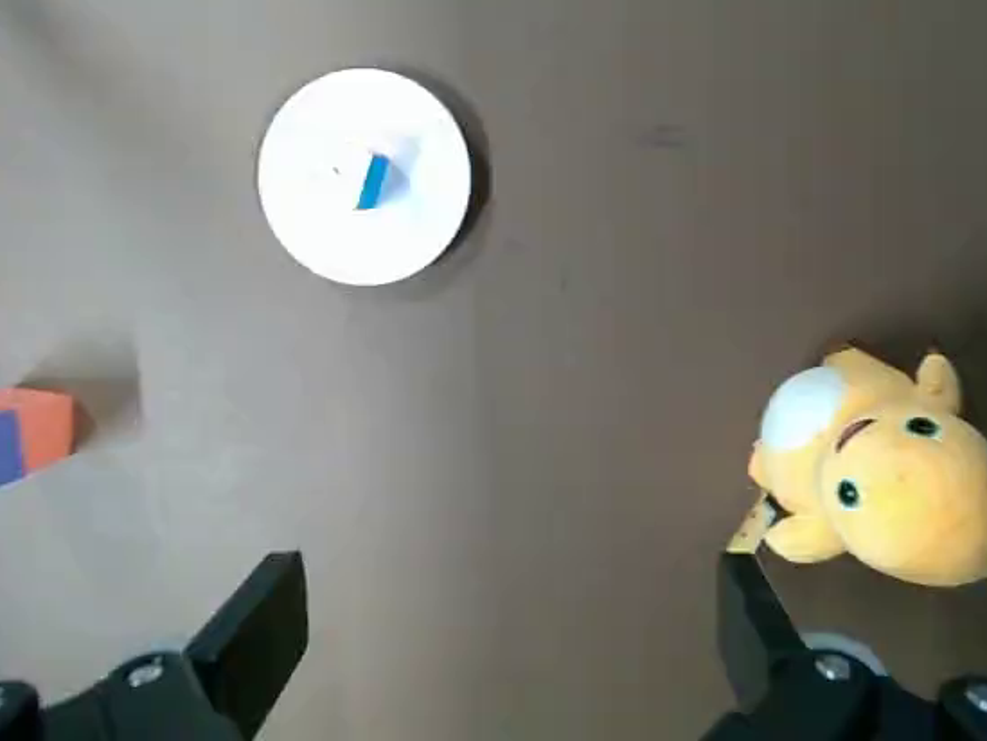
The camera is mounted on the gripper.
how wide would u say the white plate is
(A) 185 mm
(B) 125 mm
A
